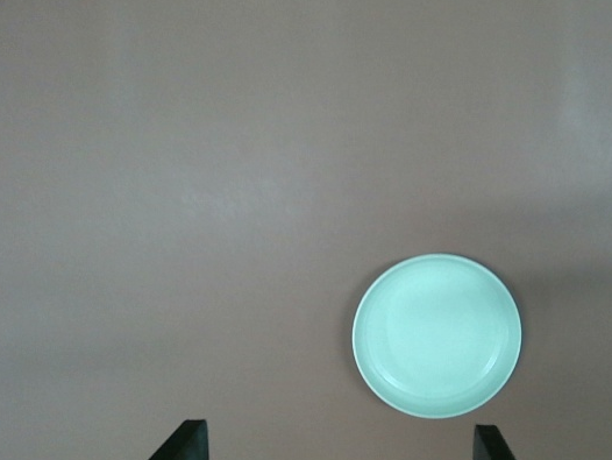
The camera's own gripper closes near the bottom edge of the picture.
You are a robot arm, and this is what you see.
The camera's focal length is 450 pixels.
the plate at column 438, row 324 horizontal side vs hand: Right
TCP to the plate along tool axis: 0.390 meters
